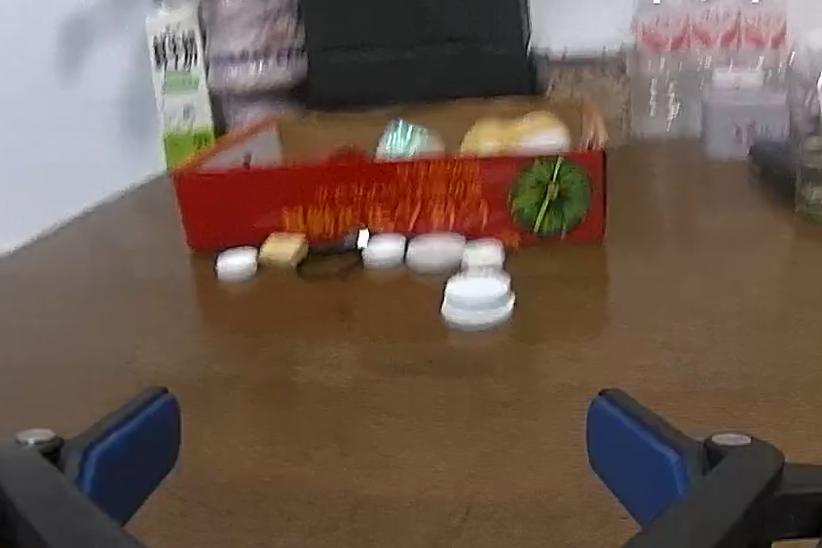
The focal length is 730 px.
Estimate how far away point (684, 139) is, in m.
0.79
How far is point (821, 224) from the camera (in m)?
0.49
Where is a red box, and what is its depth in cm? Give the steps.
Position in the image: (300, 171)
Edges: (172, 178), (605, 170)
Size in pixels = √((605 - 172)² + (178 - 170)²) = 433 px
Actual size ≈ 32.7 cm
Depth = focal length · actual size / size in pixels = 730 · 32.7 / 433 = 55.1 cm
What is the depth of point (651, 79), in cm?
78.2
